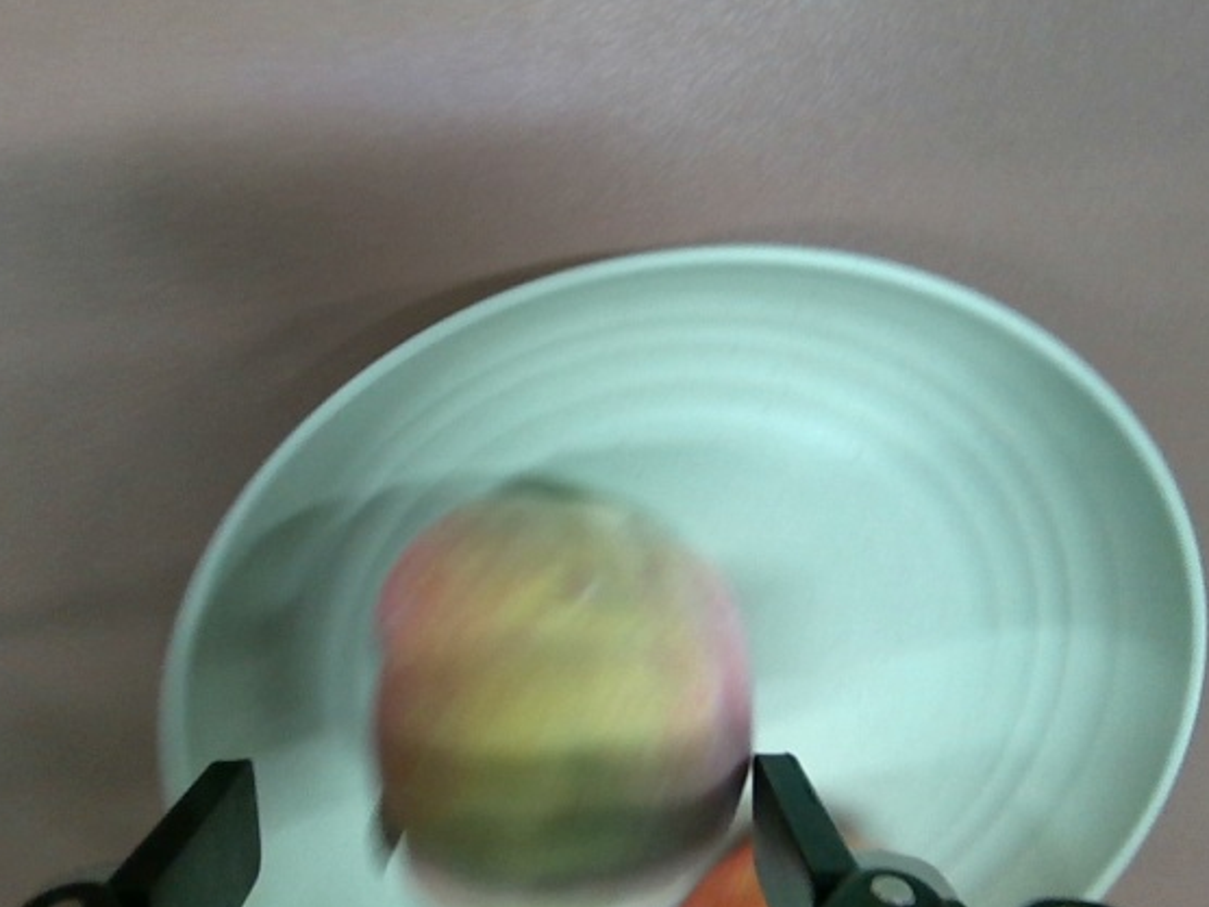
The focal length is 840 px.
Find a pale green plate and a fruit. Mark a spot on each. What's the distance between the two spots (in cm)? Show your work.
Pale green plate: pixel (944, 525), depth ~ 19.3 cm
Fruit: pixel (564, 705), depth ~ 13.8 cm
Offset across the image ~ 9.2 cm
Depth offset = 19.3 - 13.8 = 5.5 cm
Straight-line distance = sqrt(offset across the image**2 + depth offset**2) = sqrt(9.2**2 + 5.5**2) = 10.7 cm
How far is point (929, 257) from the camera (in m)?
0.18
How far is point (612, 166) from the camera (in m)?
0.17
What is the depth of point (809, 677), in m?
0.21
